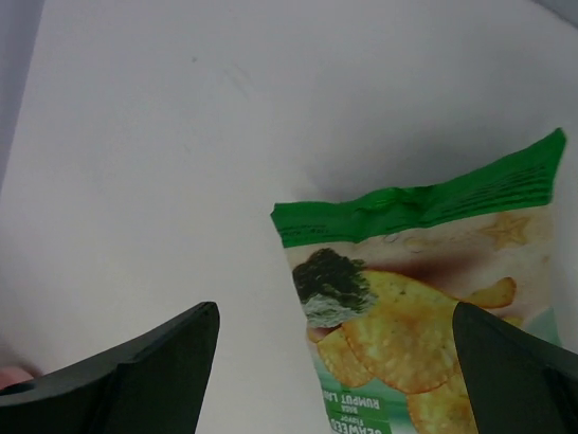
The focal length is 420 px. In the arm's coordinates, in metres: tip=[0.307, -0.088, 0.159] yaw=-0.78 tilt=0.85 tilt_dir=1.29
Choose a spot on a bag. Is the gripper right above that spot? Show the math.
Bag: at (384, 261)
Where the gripper would land: (401, 278)
Error right in the image ≈ -0.011 m
Error up in the image ≈ 0.006 m
Image right, in the arm's axes = (cos(yaw), sin(yaw)) = (cos(-0.78), sin(-0.78)) = (0.711, -0.703)
Image up, in the arm's axes = (-sin(yaw), cos(yaw)) = (0.703, 0.711)
Move = error right × image right + error up × image up = -0.011 × (0.711, -0.703) + 0.006 × (0.703, 0.711) = (-0.004, 0.012) m
Target = tip + move = (0.307, -0.088) + (-0.004, 0.012) = (0.303, -0.076) m
Distance to move = √((-0.004)² + 0.012²) = 0.013 m
Lined up (within 0.02 m)? 0.013 < 0.02, so yes
